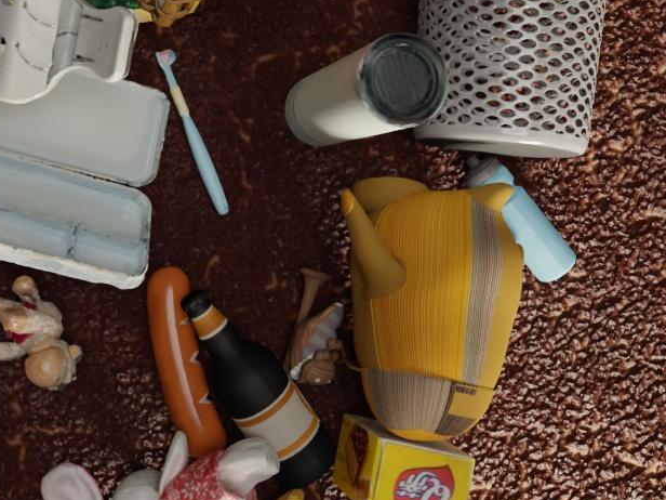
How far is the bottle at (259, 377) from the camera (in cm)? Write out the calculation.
Edge pixels: (187, 295), (319, 478)
Real size parallel to the image plane ~ 18.8 cm
Apparent size = sqrt((319 - 187)**2 + (478 - 295)**2) = 226 px
Focal length ~ 990 px
Distance from the camera = focal length * real size / apparent size = 990 * 18.8 / 226 = 82.4 cm
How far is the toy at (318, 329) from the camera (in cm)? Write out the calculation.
Edge pixels: (327, 274), (307, 385)
Real size parallel to the image plane ~ 9.7 cm
Apparent size = sqrt((327 - 307)**2 + (385 - 274)**2) = 113 px
Distance from the camera = focal length * real size / apparent size = 990 * 9.7 / 113 = 85.0 cm
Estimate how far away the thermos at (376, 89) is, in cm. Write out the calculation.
Edge pixels: (293, 134), (443, 60)
Real size parallel to the image plane ~ 13.2 cm
Apparent size = sqrt((443 - 293)**2 + (134 - 60)**2) = 167 px
Distance from the camera = focal length * real size / apparent size = 990 * 13.2 / 167 = 78.3 cm
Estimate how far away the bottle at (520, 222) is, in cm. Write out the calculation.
Edge pixels: (471, 156), (562, 276)
Real size parallel to the image plane ~ 13.5 cm
Apparent size = sqrt((562 - 471)**2 + (276 - 156)**2) = 151 px
Distance from the camera = focal length * real size / apparent size = 990 * 13.5 / 151 = 88.5 cm
